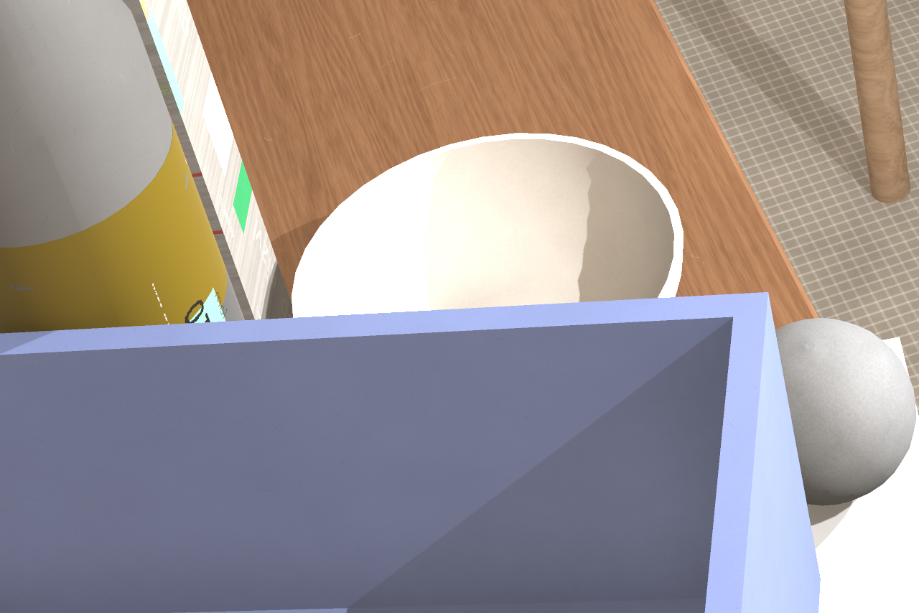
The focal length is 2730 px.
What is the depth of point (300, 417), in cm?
78.5
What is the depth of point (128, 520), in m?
0.829
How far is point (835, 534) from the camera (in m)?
0.829
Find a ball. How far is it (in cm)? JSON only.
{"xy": [845, 408], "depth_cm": 79.9}
